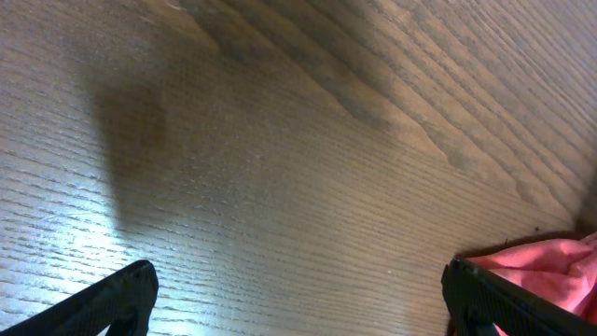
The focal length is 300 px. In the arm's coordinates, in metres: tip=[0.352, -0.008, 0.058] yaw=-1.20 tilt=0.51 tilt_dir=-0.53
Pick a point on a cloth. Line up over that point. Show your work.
Cloth: at (550, 266)
Going straight down, the gripper lands at: (245, 212)
Offset right in the picture ≈ 0.257 m
Offset up in the picture ≈ -0.072 m
Picture right, in the arm's axes = (cos(yaw), sin(yaw)) = (cos(-1.20), sin(-1.20)) = (0.362, -0.932)
Picture up, in the arm's axes = (-sin(yaw), cos(yaw)) = (0.932, 0.362)
Move = offset right × picture right + offset up × picture up = 0.257 × (0.362, -0.932) + (-0.072) × (0.932, 0.362) = (0.026, -0.266) m
New position = tip + move = (0.352, -0.008) + (0.026, -0.266) = (0.378, -0.274) m
Length of the move = √(0.026² + (-0.266)²) = 0.267 m
Lined up already (within 0.02 m)? 0.267 ≥ 0.02, so no
